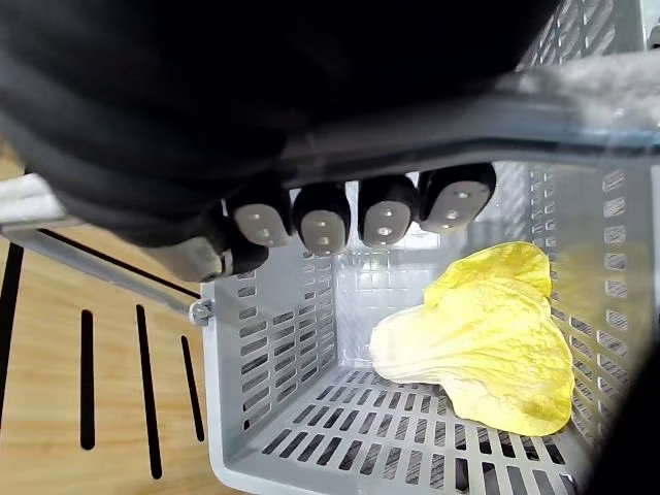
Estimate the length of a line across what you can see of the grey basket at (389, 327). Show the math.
True size: about 23.7 cm
Edge pixels: (205, 327), (653, 329)
Size in pixels = sqrt((653 - 205)^2 + (329 - 327)^2) = 448 px
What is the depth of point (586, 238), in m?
0.171
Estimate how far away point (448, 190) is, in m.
0.074
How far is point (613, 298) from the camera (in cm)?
14.8
